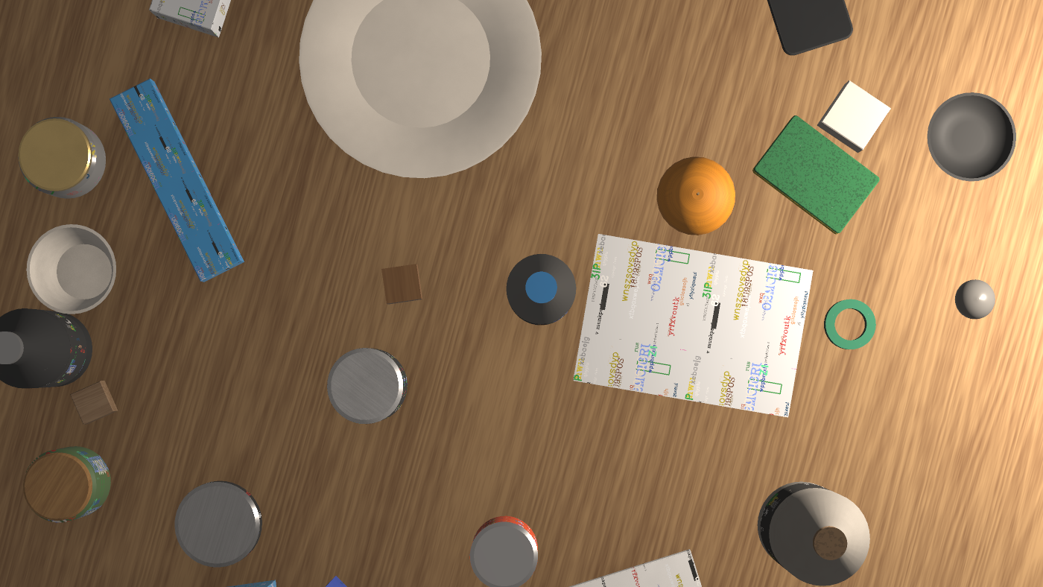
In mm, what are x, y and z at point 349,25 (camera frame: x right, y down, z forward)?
(-174, -270, 3141)

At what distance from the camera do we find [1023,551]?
3134 millimetres

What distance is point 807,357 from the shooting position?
10.299 feet

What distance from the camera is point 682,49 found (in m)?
3.146

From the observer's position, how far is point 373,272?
3143 millimetres

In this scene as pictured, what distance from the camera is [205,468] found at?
3139 mm

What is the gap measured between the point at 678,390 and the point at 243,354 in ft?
1.440

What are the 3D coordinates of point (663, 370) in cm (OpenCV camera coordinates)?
(14.2, 7.7, 311.7)

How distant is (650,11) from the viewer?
3147 millimetres

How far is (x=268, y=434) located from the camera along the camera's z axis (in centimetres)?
313.9

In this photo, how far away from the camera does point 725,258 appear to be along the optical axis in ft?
10.235

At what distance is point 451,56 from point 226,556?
54.9 cm

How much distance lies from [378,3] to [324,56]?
0.253 ft

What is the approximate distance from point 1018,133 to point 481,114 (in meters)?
0.541
